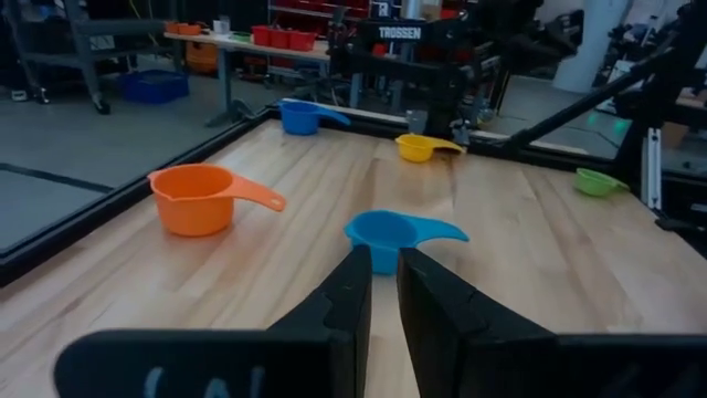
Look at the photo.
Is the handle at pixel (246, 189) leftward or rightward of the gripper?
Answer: Left.
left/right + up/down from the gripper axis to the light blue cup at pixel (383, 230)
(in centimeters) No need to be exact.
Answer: Right 2 cm, down 11 cm.
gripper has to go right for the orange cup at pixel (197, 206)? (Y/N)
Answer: N.
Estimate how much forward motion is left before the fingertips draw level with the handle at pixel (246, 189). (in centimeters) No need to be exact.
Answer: ~27 cm.
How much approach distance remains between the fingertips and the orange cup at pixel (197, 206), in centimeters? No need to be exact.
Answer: ~24 cm.
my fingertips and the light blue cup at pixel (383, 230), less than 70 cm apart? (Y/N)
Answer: Y.
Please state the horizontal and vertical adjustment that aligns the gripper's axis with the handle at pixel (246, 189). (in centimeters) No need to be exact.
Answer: Left 13 cm, down 6 cm.
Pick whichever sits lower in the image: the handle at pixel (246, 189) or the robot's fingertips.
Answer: The robot's fingertips.
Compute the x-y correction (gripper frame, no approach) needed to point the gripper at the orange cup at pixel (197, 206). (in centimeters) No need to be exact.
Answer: Left 17 cm, down 7 cm.
